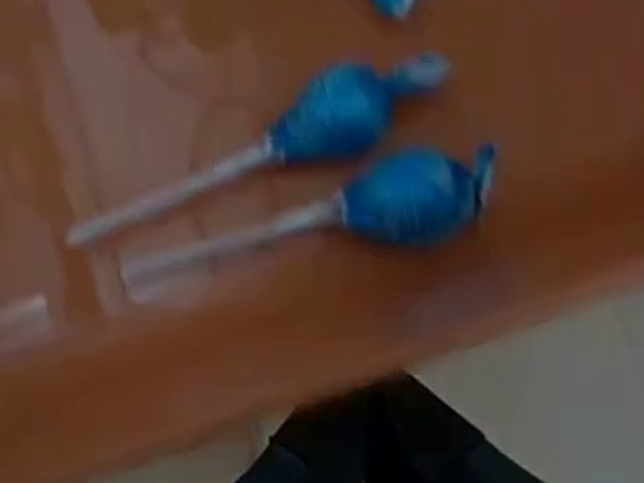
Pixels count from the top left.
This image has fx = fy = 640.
The image puts pixel (x=485, y=211) at a depth of 0.155 m.
Pixel (x=297, y=213) is at a depth of 0.152 m.
The z-distance from the camera to pixel (x=256, y=199) is 0.152 m.
Along the camera's viewing axis, pixel (x=57, y=105) is 0.152 m out.
In this image, the depth of pixel (x=639, y=211) is roughly 0.151 m.
Relative to the camera, pixel (x=218, y=116) sits at a depth of 0.154 m.
